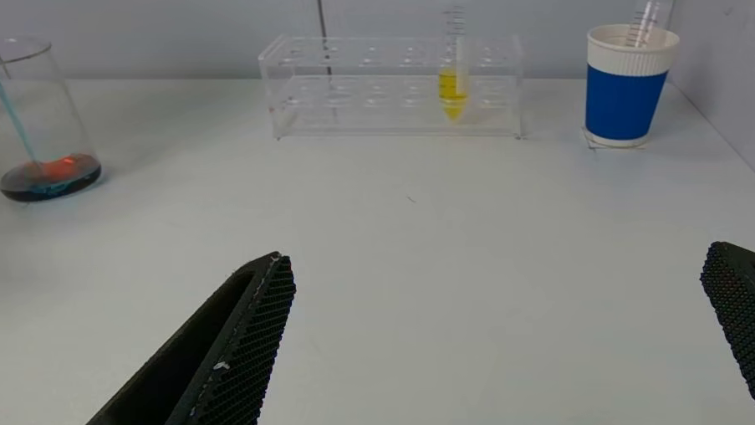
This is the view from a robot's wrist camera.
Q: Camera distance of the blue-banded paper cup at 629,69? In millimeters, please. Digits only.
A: 450
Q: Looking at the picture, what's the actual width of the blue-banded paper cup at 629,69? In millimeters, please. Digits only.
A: 63
